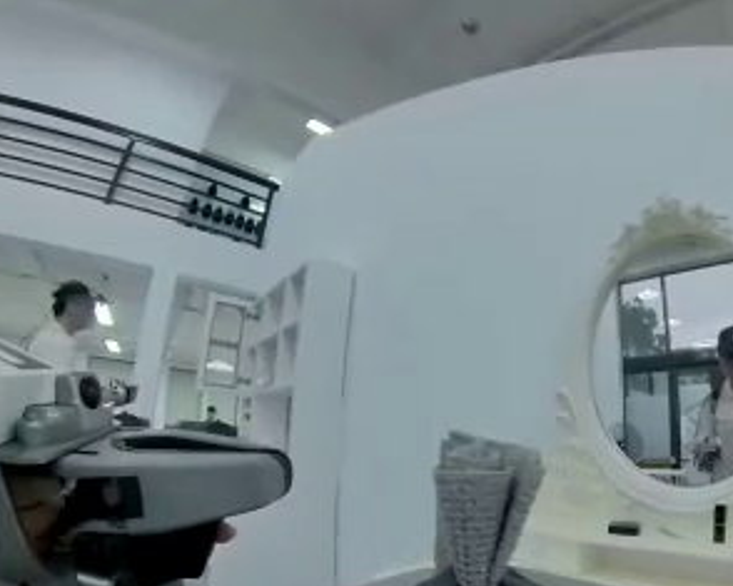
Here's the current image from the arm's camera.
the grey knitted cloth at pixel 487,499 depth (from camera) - 0.09 metres.
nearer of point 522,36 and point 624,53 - Point 624,53.
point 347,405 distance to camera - 1.71 metres.
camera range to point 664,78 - 0.87 metres.
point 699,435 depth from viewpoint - 0.54 metres.
